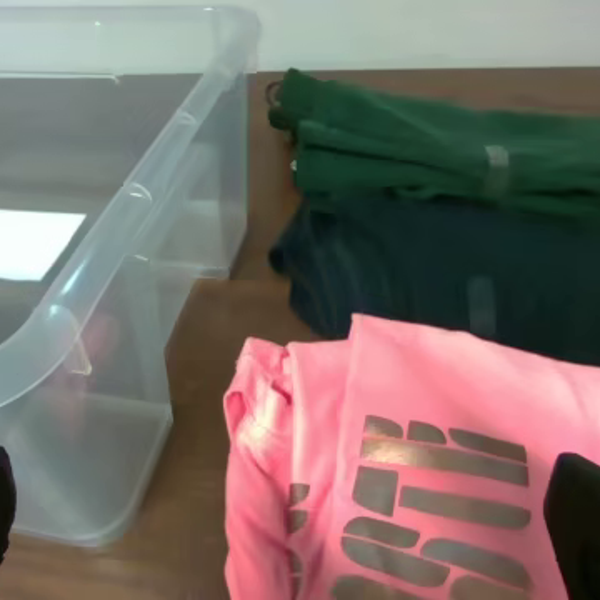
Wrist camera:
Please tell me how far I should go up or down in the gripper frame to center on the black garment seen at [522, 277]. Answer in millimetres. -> 37 mm down.
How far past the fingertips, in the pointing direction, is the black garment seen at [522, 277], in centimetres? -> 19.3 cm.
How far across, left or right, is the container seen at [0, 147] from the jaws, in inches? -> 8.1 in to the left.
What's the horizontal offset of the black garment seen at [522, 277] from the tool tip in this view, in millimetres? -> 128 mm to the right.
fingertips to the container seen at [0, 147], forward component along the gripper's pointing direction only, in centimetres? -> 33.2 cm.
